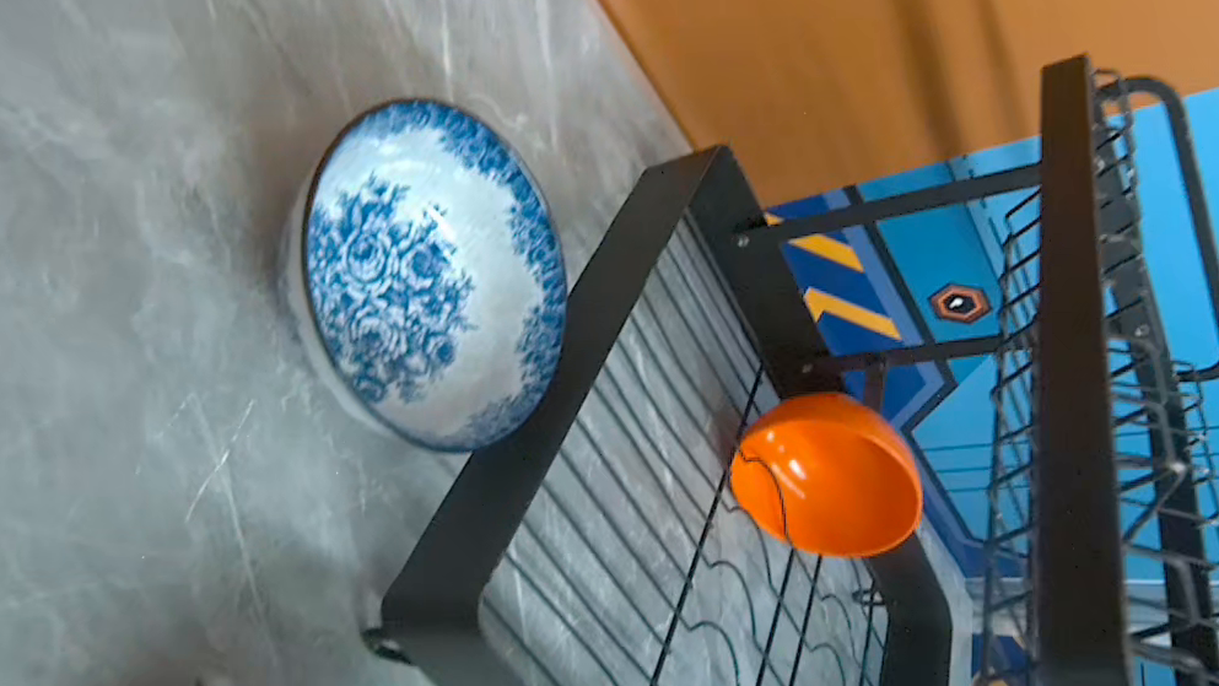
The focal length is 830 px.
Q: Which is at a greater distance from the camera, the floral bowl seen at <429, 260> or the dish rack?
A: the dish rack
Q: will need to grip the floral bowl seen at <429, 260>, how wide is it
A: 9.8 cm
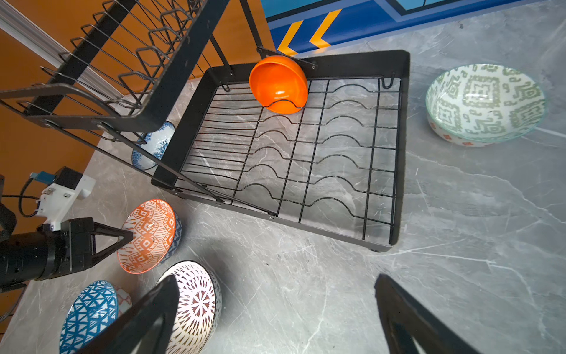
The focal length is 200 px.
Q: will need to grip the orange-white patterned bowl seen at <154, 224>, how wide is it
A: 12.5 cm
